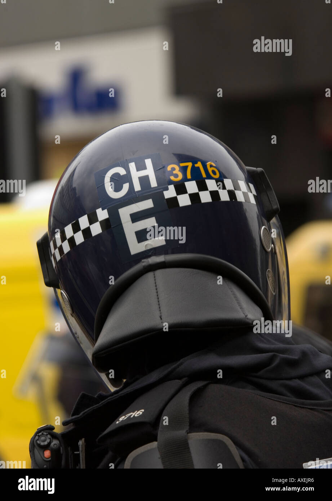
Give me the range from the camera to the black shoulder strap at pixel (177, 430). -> That's 97.4 cm.
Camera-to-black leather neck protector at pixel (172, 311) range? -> Somewhere near 105.8 cm.
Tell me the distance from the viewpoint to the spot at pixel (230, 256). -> The spot at pixel (230, 256) sits about 112.7 cm away.
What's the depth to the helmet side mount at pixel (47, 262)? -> Roughly 123.8 cm.
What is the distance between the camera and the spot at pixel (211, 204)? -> It's 113.4 cm away.
